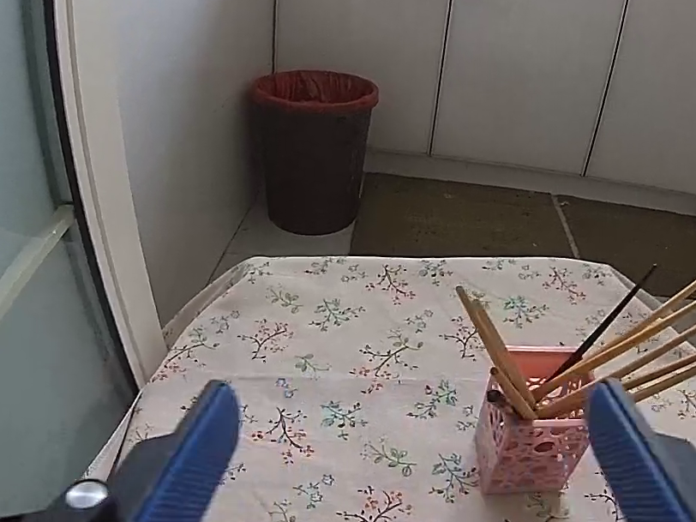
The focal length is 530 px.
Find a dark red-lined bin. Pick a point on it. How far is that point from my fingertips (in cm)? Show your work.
Where the fingertips would meet: pixel (416, 390), depth: about 13.1 cm
Dark red-lined bin: pixel (309, 114), depth: about 94.6 cm
Ahead = object depth - fingertip depth = 94.6 - 13.1 = 81.5 cm
Right of the fingertips: about -19.8 cm
Down from the fingertips: about -29.1 cm
Distance = sqrt(ahead^2 + right^2 + down^2) = sqrt(81.5^2 + (-19.8)^2 + (-29.1)^2) = 88.8 cm
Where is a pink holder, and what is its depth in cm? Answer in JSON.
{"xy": [519, 454], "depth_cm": 35.9}
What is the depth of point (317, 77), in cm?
113.3
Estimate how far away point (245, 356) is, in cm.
48.5
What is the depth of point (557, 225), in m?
1.272
